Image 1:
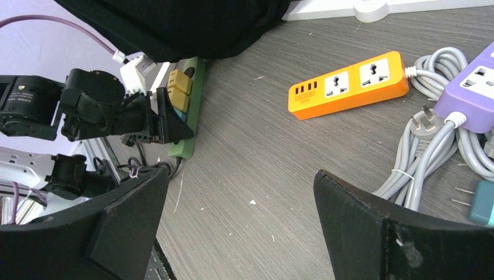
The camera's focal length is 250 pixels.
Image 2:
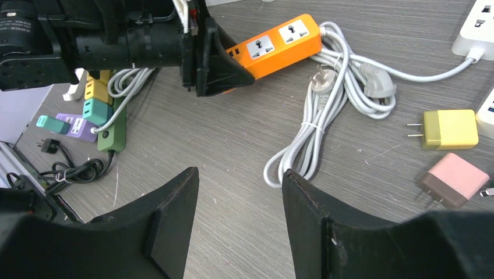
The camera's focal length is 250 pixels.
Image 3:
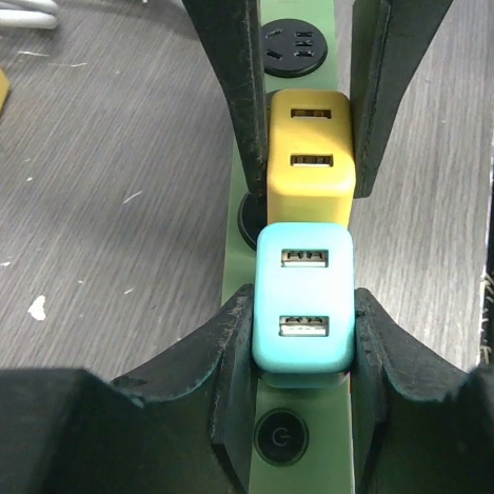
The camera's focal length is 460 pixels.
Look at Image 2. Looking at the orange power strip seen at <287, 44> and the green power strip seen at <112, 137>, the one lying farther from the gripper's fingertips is the green power strip.
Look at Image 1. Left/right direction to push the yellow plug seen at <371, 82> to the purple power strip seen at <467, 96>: right.
